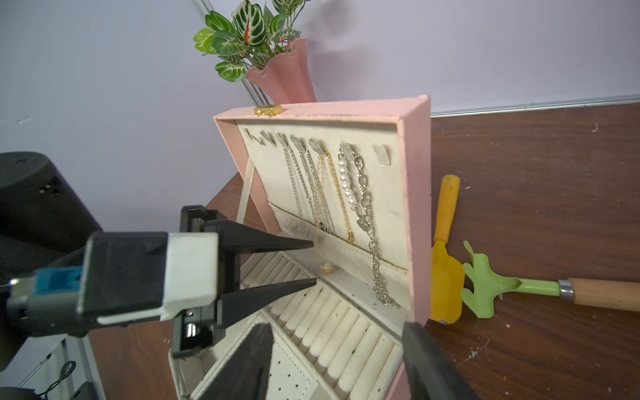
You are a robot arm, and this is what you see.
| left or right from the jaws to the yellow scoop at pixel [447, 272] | right |
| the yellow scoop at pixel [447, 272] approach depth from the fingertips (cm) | 14.7 |
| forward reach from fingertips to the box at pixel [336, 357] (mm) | 61 |
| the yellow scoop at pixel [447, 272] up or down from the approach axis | down |
